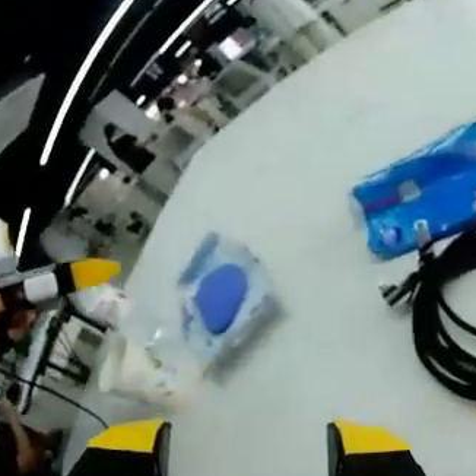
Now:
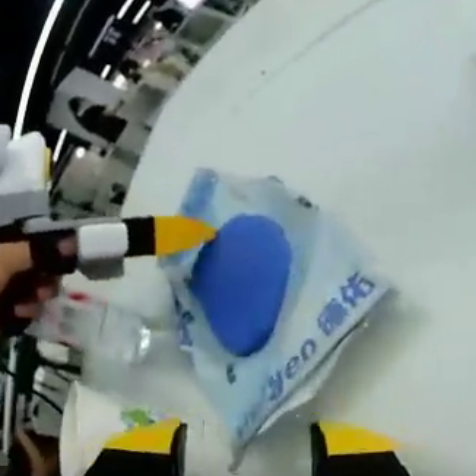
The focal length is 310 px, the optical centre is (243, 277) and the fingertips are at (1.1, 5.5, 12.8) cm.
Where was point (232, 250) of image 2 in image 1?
[218, 282]
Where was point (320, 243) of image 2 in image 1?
[256, 282]
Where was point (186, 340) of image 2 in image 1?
[186, 329]
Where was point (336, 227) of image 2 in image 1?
[265, 275]
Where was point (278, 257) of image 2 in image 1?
[239, 288]
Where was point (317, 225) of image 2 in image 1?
[257, 273]
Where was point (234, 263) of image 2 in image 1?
[217, 289]
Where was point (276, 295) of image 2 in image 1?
[234, 307]
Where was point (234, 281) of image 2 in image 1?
[216, 299]
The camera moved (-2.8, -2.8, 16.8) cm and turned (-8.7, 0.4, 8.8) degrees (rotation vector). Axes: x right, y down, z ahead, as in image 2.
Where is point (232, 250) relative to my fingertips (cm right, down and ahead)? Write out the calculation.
In image 1: (218, 282)
Lens distortion: small
Without the rotation = (218, 282) rotated by (8.7, -0.4, -8.8) degrees = (213, 239)
Parallax in x = 213 - 232 = -19 px
Pixels from centre = 213 - 243 = -30 px
Depth = (focal length × move right - pixels from centre × move ahead) / parallax = (310 × (-2.8) - (-30) × 16.8) / (-19) = (-868 - (-504)) / (-19) = -364 / (-19) = 19.2 cm
Right of the camera = (x - centre x) × depth / focal length = (232 - 243) × 19.2 / 310 = -0.7 cm
Down from the camera = (y - centre y) × depth / focal length = (250 - 277) × 19.2 / 310 = -1.7 cm
Offset = (right, down, depth) - fingertips = (-0.7, -1.7, 19.2) - (1.1, 5.5, 12.8) = (-1.8, -7.2, 6.4) cm
Between the fingers? no
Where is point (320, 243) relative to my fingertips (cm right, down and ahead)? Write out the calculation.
In image 1: (256, 282)
Lens distortion: small
Without the rotation = (256, 282) rotated by (8.7, -0.4, -8.8) degrees = (251, 233)
Parallax in x = 251 - 320 = -69 px
Pixels from centre = 251 - 243 = 8 px
Depth = (focal length × move right - pixels from centre × move ahead) / parallax = (310 × (-2.8) - 8 × 16.8) / (-69) = (-868 - 134.4) / (-69) = -1002.4 / (-69) = 14.5 cm
Right of the camera = (x - centre x) × depth / focal length = (320 - 243) × 14.5 / 310 = 3.6 cm
Down from the camera = (y - centre y) × depth / focal length = (243 - 277) × 14.5 / 310 = -1.6 cm
Offset = (right, down, depth) - fingertips = (3.6, -1.6, 14.5) - (1.1, 5.5, 12.8) = (2.5, -7.1, 1.7) cm
Between the fingers? no
